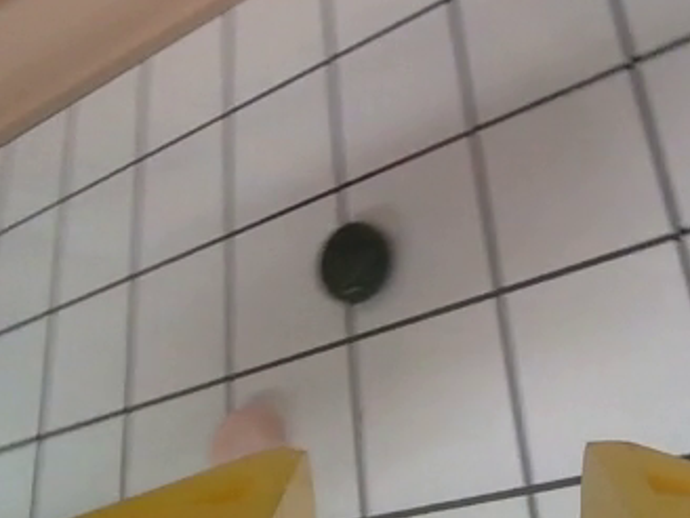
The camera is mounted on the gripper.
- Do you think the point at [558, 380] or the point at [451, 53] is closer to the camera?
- the point at [558, 380]
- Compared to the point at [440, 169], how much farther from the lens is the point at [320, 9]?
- 11 cm
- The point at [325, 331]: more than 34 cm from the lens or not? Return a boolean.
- true
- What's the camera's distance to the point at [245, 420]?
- 52 cm
